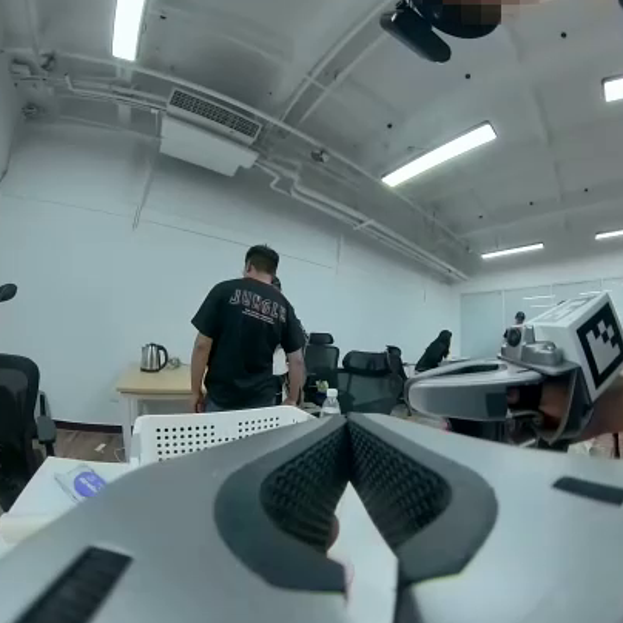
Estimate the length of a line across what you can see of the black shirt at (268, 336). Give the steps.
Real span ≈ 47.5 cm
Edges: (211, 349), (301, 330)
Span in the image = √((301 − 211)² + (349 − 330)²) = 92 px
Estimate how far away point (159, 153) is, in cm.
201.6
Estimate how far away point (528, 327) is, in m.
0.183
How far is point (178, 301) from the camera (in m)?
2.180
